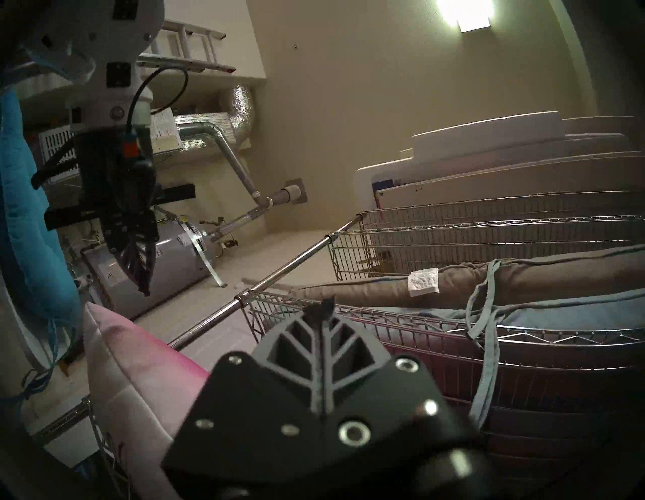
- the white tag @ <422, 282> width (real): 0.05 m
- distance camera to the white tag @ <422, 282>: 0.42 m
